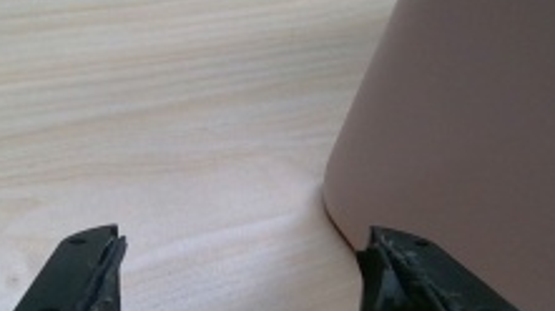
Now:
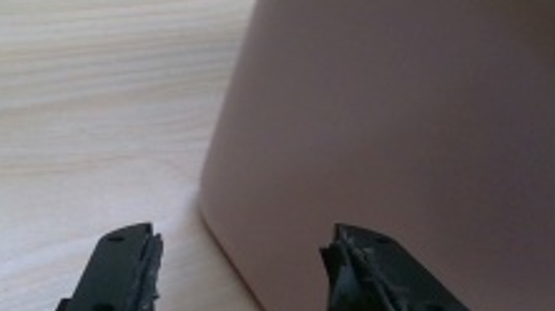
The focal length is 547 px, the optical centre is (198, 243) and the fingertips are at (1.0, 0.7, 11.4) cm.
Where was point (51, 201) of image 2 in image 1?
[178, 198]
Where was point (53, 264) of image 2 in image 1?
[185, 257]
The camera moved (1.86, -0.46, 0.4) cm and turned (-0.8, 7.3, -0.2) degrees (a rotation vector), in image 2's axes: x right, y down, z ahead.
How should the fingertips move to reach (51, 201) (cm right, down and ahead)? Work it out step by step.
In image 1: (178, 198)
Lens distortion: small
Without the rotation = (178, 198) rotated by (0.8, -7.3, 0.2) degrees = (108, 189)
Shift in x = 108 - 51 = 57 px
Pixels from centre = 108 - 198 = -90 px
Depth = (focal length * move right - pixels from centre * move ahead) / shift = (547 * 1.86 - (-90) * 0.4) / 57 = (1017.42 - (-36)) / 57 = 1053.42 / 57 = 18.5 cm
Right of the camera = (x - centre x) * depth / focal length = (51 - 198) * 18.5 / 547 = -5.0 cm
Down from the camera = (y - centre y) * depth / focal length = (201 - 243) * 18.5 / 547 = -1.4 cm
From the fingertips = (right, down, depth) - fingertips = (-5.0, -1.4, 18.5) - (1.0, 0.7, 11.4) = (-6.0, -2.1, 7.1) cm
Between the fingers? no
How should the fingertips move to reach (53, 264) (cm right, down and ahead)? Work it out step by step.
In image 1: (185, 257)
Lens distortion: small
Without the rotation = (185, 257) rotated by (0.8, -7.3, 0.2) degrees = (115, 249)
Shift in x = 115 - 53 = 62 px
Pixels from centre = 115 - 198 = -83 px
Depth = (focal length * move right - pixels from centre * move ahead) / shift = (547 * 1.86 - (-83) * 0.4) / 62 = (1017.42 - (-33.2)) / 62 = 1050.62 / 62 = 16.9 cm
Right of the camera = (x - centre x) * depth / focal length = (53 - 198) * 16.9 / 547 = -4.5 cm
Down from the camera = (y - centre y) * depth / focal length = (264 - 243) * 16.9 / 547 = 0.6 cm
From the fingertips = (right, down, depth) - fingertips = (-4.5, 0.6, 16.9) - (1.0, 0.7, 11.4) = (-5.5, -0.1, 5.5) cm
Between the fingers? no
